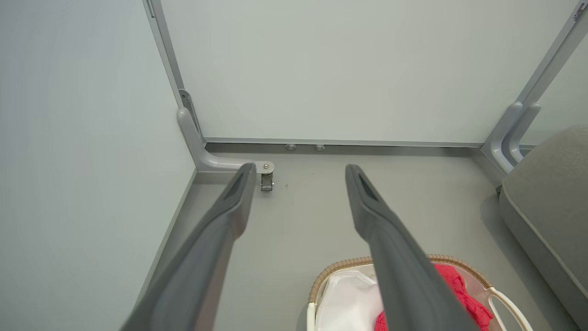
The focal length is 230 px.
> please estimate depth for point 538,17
49.0 centimeters
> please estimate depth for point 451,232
57.4 centimeters
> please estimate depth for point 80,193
25.8 centimeters
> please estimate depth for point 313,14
48.3 centimeters
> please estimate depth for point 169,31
49.4 centimeters
